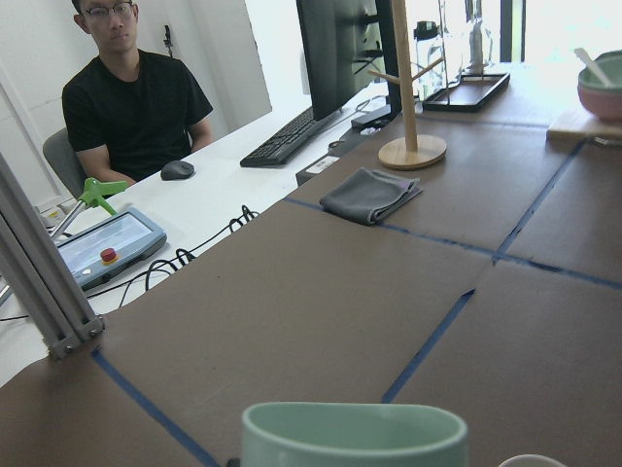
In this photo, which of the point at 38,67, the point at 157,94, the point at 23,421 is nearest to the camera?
the point at 23,421

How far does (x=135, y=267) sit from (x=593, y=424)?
0.81 meters

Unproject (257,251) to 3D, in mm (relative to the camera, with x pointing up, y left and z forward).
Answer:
(-23, 84, 696)

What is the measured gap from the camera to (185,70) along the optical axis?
1.66m

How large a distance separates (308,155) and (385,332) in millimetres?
822

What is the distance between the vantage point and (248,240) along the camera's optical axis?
72.7 cm

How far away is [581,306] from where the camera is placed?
1.554ft

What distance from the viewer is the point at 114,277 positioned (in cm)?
90.6

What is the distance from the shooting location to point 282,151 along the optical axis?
1.25 metres

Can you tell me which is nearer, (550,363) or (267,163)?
(550,363)

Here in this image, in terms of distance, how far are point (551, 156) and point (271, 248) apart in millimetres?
493

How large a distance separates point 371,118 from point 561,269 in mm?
840

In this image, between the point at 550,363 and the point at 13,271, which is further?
the point at 13,271

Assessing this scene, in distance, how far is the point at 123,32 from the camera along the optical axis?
4.739ft

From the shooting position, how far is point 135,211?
3.585ft

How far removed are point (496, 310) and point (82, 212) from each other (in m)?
1.06

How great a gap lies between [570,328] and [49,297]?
58.1 cm

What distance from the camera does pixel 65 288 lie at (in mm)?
551

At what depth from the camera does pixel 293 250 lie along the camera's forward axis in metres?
0.68

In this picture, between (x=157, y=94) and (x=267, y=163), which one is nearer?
(x=267, y=163)

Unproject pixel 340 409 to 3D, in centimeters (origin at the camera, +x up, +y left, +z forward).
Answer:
(-7.9, -1.3, 20.7)

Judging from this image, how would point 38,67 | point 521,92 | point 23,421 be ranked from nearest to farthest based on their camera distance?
point 23,421 < point 521,92 < point 38,67

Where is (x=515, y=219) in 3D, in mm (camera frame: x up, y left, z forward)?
(24, -285, 631)
